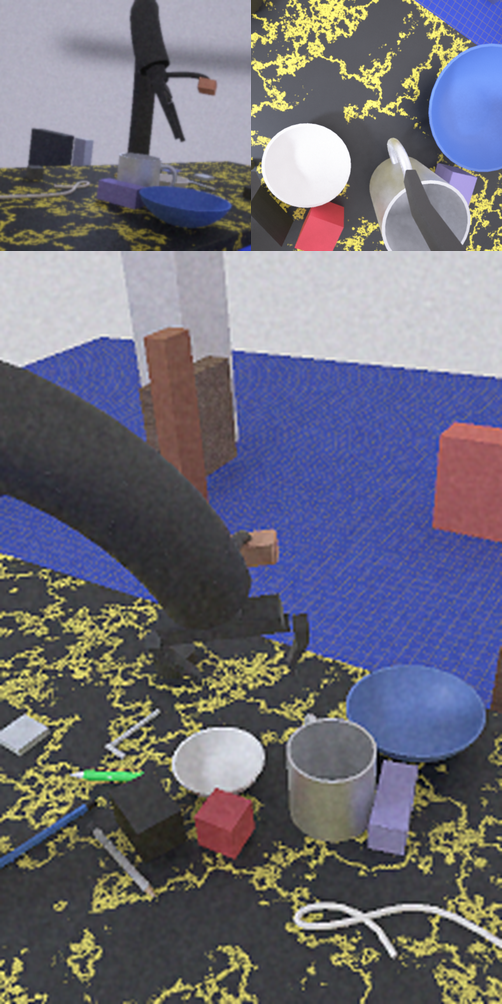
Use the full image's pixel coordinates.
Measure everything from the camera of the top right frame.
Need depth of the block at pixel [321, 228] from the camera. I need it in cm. About 19.6 centimeters.
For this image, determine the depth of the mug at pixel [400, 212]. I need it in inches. About 9.9 inches.
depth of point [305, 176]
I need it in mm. About 224 millimeters.
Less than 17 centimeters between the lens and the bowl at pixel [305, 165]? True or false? False.
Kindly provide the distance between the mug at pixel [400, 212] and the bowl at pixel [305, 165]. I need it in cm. About 14.7 centimeters.
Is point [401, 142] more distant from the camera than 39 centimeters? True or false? False.
